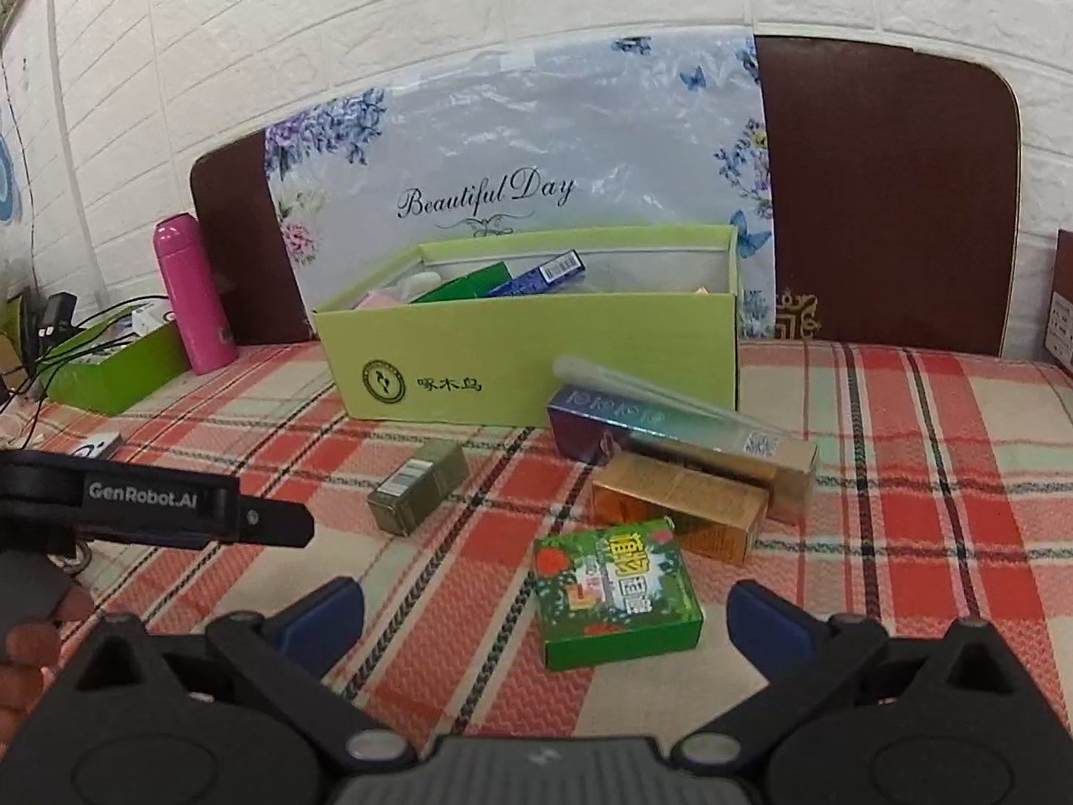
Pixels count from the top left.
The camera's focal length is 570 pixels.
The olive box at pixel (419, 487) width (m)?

approx. 0.030 m

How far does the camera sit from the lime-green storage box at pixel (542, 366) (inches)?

approx. 13.0 in

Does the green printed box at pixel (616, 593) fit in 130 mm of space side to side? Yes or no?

yes

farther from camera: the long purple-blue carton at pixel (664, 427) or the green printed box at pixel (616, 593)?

the long purple-blue carton

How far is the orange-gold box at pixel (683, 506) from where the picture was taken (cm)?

approx. 25.1 cm

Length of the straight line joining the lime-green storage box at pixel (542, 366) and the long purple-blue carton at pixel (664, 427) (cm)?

approx. 8.9 cm

